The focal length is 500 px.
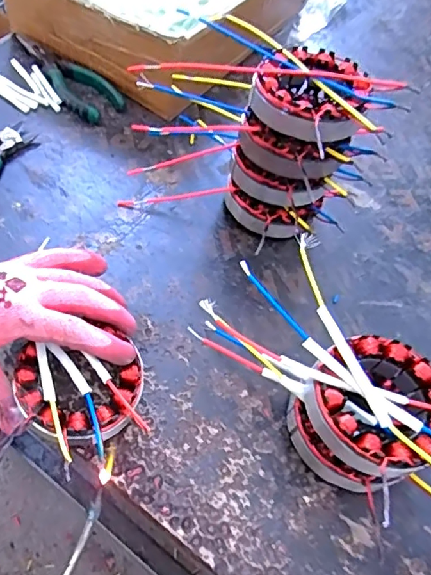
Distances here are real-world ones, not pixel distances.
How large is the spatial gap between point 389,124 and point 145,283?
0.345m

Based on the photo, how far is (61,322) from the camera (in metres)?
0.310

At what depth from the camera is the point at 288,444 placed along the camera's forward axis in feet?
1.187

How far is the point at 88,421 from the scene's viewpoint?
31.6 cm

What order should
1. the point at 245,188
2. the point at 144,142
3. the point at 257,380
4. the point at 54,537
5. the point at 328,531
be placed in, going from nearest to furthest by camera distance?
the point at 328,531
the point at 257,380
the point at 245,188
the point at 144,142
the point at 54,537

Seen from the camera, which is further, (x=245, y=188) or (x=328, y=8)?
(x=328, y=8)

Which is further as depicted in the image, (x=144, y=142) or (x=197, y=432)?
(x=144, y=142)

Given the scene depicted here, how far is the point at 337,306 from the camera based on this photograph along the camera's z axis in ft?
1.442

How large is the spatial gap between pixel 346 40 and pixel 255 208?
0.357 meters

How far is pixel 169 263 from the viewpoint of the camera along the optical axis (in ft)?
1.421

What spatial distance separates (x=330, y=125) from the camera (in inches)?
14.52

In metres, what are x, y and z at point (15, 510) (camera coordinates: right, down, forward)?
(-0.333, 0.370, 0.785)

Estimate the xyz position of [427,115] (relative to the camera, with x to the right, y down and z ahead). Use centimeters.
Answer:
(23.7, -19.4, 61.6)

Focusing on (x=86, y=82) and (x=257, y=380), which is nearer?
(x=257, y=380)

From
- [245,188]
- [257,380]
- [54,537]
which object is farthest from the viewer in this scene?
[54,537]

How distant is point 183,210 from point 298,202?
10.5 cm

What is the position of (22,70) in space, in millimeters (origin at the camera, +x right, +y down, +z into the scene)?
(-210, -233, 527)

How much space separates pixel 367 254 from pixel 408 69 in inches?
12.68

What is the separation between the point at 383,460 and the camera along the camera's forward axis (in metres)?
0.302

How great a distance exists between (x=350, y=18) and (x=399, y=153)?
0.815ft

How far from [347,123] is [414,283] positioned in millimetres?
168

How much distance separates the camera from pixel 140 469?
33.2cm

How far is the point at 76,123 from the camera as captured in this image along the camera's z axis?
505 mm
